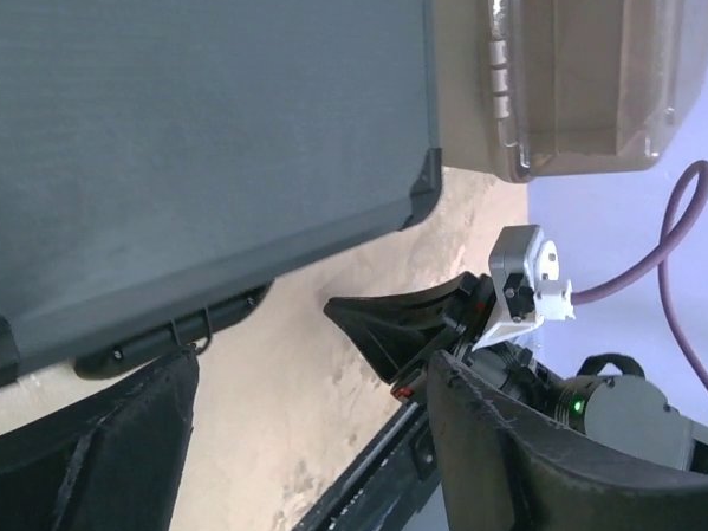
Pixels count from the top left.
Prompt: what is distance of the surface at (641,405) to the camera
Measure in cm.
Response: 28.8

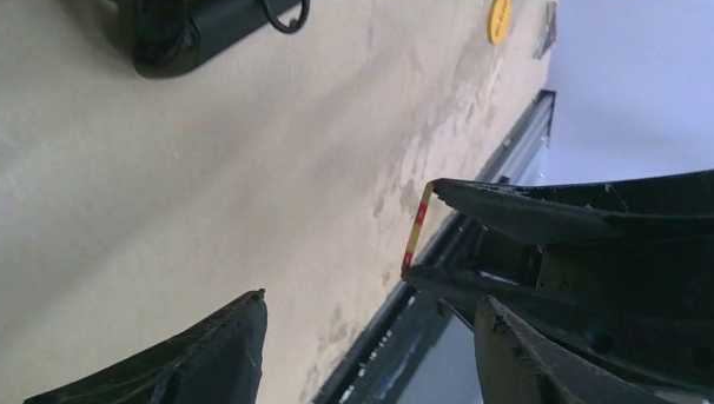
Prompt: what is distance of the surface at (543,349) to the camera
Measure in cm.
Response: 9.7

